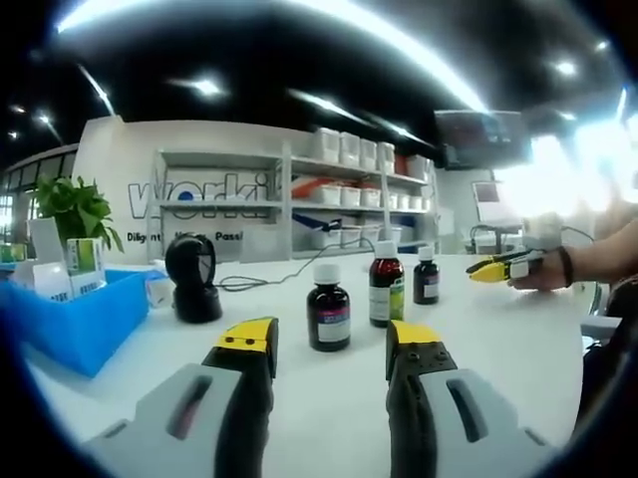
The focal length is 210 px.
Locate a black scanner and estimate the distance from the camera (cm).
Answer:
[194, 279], 26.7 cm

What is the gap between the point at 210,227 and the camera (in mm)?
2227

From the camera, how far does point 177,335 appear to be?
20.9 centimetres

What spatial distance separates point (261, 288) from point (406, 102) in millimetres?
2919

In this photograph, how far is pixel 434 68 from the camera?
159.9 centimetres

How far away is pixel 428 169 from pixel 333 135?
207.3 cm

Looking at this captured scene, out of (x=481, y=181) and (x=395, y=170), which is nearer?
(x=481, y=181)

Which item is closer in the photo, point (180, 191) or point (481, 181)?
point (481, 181)

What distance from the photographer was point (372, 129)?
290.4 cm

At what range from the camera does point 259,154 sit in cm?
200.5

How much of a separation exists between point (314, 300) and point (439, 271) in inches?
9.16

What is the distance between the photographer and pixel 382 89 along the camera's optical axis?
2.108m

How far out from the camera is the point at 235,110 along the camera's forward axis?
219.8 centimetres

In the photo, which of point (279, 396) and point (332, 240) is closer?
point (279, 396)

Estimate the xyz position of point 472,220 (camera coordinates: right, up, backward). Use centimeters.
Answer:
(262.8, 22.6, -310.4)

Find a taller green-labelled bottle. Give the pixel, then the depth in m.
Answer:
(386, 285), 0.246 m

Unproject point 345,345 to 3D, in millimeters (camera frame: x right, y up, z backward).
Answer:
(23, -123, -208)

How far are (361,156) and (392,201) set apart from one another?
0.780 meters

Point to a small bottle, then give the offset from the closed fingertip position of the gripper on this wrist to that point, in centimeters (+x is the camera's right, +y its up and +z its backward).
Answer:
(427, 277), offset (17.1, -2.2, -18.8)

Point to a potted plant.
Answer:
(76, 209)

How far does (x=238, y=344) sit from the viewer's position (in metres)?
0.085
